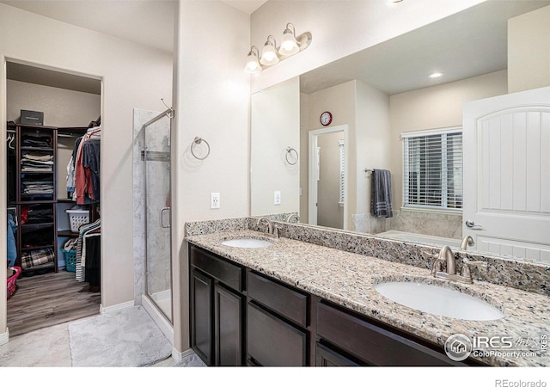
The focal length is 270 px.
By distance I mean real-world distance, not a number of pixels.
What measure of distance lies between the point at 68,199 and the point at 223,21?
358 cm

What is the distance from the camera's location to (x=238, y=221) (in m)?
2.27

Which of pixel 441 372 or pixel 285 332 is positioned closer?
pixel 441 372

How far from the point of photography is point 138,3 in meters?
2.17

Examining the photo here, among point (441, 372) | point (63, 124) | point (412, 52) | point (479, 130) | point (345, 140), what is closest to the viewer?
point (441, 372)

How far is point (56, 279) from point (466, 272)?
451 cm

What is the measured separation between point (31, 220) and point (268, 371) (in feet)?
14.0

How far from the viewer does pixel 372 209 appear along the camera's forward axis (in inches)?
60.6

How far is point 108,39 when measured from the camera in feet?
8.77

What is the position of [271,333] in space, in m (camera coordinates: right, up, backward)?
(-0.02, -0.64, -1.26)

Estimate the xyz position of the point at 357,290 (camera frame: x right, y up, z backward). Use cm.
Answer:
(30, -36, -101)

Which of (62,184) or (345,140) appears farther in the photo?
(62,184)

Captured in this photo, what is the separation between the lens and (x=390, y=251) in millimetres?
1400

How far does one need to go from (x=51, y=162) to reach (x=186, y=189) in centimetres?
312

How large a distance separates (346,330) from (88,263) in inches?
128

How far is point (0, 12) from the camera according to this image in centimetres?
216

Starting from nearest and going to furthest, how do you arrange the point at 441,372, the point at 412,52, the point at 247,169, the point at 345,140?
the point at 441,372, the point at 412,52, the point at 345,140, the point at 247,169

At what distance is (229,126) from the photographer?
2205 mm

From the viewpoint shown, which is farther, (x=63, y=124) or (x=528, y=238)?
(x=63, y=124)

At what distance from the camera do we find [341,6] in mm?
1655

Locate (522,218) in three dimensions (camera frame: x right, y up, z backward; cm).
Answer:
(96, -10, -106)

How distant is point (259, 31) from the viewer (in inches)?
88.0

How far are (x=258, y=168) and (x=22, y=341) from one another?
2338mm
